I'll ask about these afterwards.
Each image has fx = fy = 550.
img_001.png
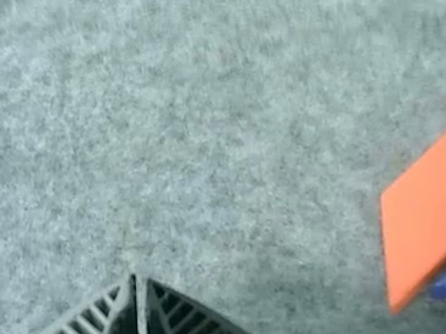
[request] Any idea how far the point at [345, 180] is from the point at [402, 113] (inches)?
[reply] 1.1 inches
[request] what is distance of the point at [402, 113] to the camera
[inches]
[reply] 7.0 inches
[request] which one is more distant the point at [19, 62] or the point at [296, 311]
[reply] the point at [19, 62]
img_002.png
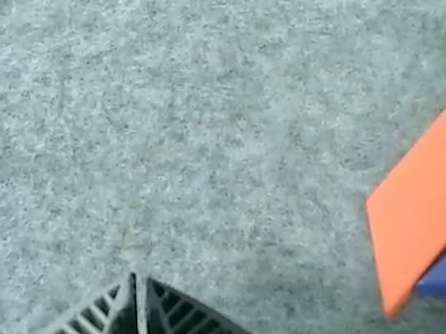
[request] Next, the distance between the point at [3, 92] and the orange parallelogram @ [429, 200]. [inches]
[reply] 6.6 inches
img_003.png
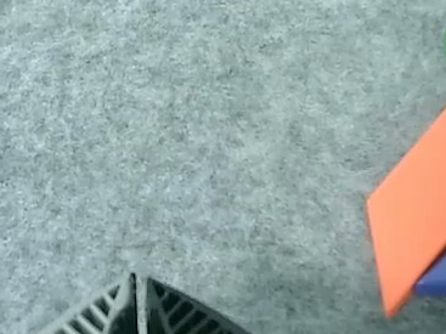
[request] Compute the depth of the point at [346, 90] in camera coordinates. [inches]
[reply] 8.0 inches
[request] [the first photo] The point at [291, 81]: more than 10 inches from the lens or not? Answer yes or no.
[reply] no
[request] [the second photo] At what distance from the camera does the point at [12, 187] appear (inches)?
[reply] 8.1 inches
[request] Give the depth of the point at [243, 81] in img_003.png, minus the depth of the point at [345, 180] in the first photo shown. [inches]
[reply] 1.5 inches
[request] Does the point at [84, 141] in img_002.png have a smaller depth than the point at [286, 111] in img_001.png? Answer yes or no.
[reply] no
